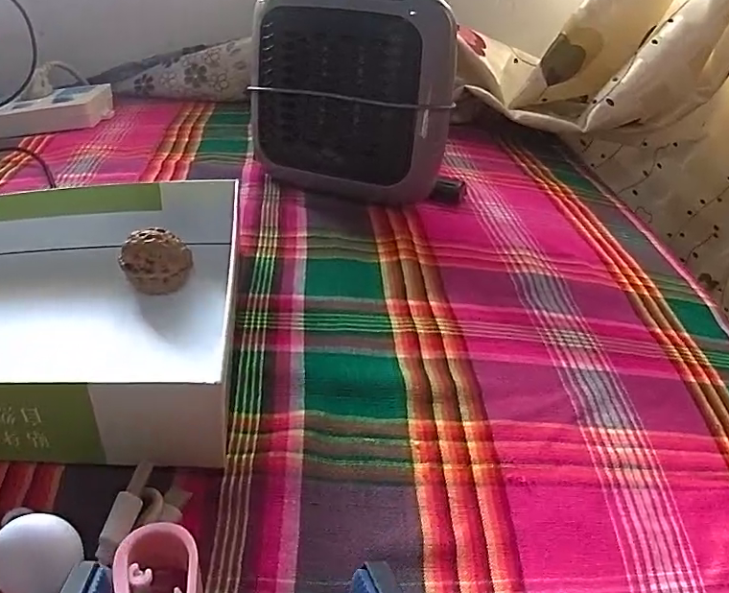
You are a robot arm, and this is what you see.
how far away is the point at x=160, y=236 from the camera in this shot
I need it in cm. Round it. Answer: about 24 cm
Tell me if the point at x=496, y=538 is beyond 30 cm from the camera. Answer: no
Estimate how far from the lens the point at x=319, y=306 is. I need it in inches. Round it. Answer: about 10 in
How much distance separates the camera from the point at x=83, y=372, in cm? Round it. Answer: about 20 cm
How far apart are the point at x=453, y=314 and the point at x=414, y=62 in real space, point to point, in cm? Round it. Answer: about 14 cm
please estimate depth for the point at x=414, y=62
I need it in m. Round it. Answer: about 0.30 m
